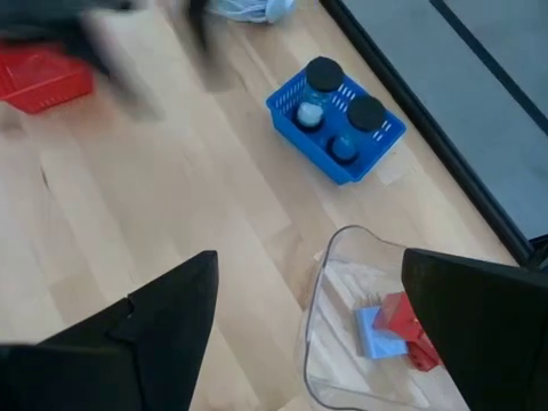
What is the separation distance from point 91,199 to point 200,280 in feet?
1.370

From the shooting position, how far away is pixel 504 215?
1.648 ft

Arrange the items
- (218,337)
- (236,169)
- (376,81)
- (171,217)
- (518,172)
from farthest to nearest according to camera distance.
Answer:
(518,172) → (376,81) → (236,169) → (171,217) → (218,337)

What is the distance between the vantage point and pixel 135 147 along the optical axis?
48.2 cm

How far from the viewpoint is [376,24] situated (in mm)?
1718

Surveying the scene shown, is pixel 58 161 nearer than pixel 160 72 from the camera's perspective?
Yes

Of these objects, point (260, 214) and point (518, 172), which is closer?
point (260, 214)

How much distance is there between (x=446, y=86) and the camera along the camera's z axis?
1652 mm

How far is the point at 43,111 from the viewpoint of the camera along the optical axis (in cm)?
48.2

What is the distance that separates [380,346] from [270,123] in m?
0.317

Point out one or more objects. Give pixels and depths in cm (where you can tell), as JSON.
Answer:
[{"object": "red cube", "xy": [408, 325], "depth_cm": 36.9}, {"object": "clear plastic tub", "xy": [351, 325]}]

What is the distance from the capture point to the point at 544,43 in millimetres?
1816

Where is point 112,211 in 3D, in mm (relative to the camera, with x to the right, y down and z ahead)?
(-196, 8, 453)

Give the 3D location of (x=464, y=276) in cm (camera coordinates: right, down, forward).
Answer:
(4.1, 1.5, 7.8)

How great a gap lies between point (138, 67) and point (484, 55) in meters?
1.795

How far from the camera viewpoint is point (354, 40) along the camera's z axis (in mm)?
576

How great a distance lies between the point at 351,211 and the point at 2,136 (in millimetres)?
452

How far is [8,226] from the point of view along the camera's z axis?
1.415 feet
